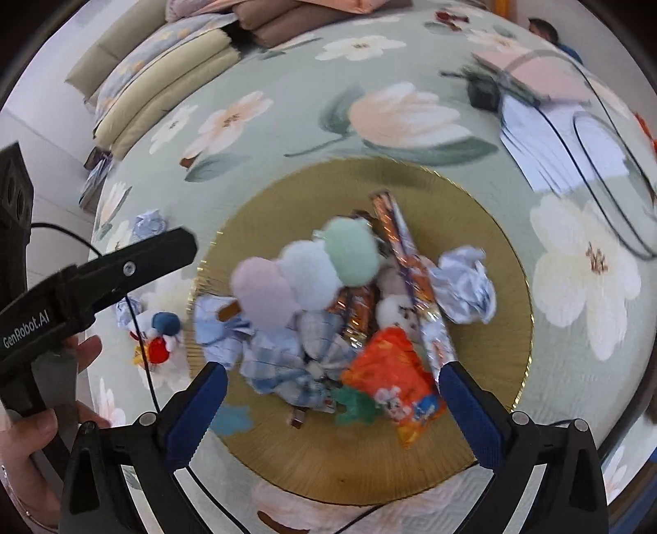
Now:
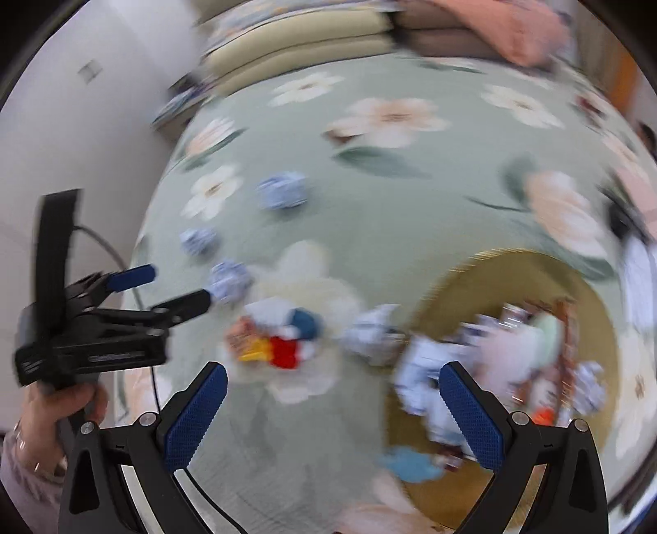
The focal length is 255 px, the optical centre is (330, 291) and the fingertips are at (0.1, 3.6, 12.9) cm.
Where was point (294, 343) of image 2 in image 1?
[161, 340]
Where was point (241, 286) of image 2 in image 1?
[135, 312]
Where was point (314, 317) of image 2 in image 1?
[171, 315]
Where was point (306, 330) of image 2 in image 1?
[165, 326]
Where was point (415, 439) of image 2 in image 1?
[238, 395]
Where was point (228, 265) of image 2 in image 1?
[124, 299]
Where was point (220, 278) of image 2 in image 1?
[122, 309]
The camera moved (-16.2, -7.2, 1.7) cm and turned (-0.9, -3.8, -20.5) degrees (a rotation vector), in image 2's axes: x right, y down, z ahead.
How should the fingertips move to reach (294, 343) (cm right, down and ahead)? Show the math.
Match in image 1: (161, 340)
Lens distortion: too large to triangulate
Estimated depth ≈ 25.6 cm
Right of the camera = (x - centre x) · depth / focal length = (294 - 330) · 25.6 / 255 = -3.6 cm
Down from the camera = (y - centre y) · depth / focal length = (343 - 291) · 25.6 / 255 = 5.2 cm
Offset = (right, down, depth) - fingertips = (-3.6, 5.2, 25.6) - (0.1, 3.6, 12.9) = (-3.7, 1.6, 12.7) cm
Would the fingertips close on that exact spot? no
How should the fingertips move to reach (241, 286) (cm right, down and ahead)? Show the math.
Match in image 1: (135, 312)
Lens distortion: too large to triangulate
Estimated depth ≈ 32.0 cm
Right of the camera ≈ -11.8 cm
Down from the camera ≈ -0.7 cm
Offset = (right, down, depth) - fingertips = (-11.8, -0.7, 32.0) - (0.1, 3.6, 12.9) = (-11.9, -4.3, 19.1) cm
Would the fingertips close on that exact spot? no
